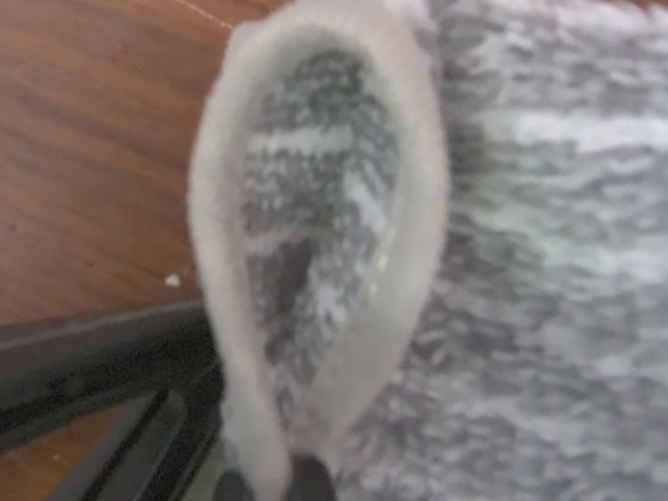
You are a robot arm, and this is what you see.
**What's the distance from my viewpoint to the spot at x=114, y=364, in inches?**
It's roughly 4.1 in from the lens.

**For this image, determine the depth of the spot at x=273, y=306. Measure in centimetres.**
Its depth is about 10.8 cm.

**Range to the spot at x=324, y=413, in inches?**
Depth: 4.1 in.

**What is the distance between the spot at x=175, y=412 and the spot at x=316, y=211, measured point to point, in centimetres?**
Roughly 3.9 cm.

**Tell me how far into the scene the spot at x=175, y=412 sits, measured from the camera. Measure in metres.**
That's 0.117 m.

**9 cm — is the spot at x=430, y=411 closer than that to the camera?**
No

